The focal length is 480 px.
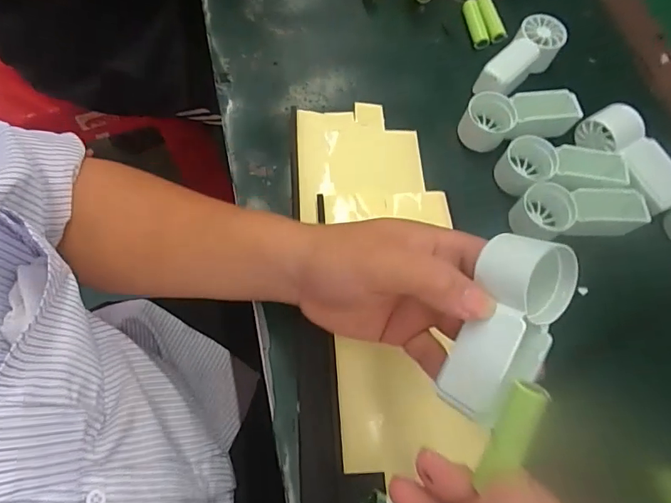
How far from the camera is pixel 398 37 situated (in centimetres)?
46.0

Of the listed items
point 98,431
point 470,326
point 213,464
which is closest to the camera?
point 470,326

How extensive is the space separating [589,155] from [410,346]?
0.224m

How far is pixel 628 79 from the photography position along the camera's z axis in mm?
461

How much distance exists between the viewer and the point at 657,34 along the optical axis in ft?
1.543

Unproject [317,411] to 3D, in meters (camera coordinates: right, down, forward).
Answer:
(-0.015, 0.134, 0.404)

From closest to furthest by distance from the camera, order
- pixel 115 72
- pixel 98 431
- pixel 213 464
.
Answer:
pixel 98 431, pixel 213 464, pixel 115 72

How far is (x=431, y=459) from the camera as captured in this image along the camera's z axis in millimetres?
214

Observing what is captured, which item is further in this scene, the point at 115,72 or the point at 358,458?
the point at 115,72

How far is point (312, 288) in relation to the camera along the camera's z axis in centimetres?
27.0

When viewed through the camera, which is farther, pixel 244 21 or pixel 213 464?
pixel 244 21

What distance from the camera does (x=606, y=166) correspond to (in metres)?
0.387

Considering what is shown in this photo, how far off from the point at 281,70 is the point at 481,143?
0.628ft

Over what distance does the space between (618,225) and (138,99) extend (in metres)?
0.599

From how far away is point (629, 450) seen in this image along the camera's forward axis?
1.207 feet

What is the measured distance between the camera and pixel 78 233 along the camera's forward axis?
0.298 meters

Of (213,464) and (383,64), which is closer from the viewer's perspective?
(213,464)

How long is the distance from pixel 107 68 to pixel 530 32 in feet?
1.624

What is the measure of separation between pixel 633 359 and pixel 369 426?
0.739ft

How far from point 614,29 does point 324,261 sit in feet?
1.315

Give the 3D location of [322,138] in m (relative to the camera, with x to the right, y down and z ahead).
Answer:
(-0.011, -0.095, 0.394)

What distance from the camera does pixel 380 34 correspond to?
0.458m

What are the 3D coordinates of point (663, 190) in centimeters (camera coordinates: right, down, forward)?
(25.8, -4.9, 39.2)
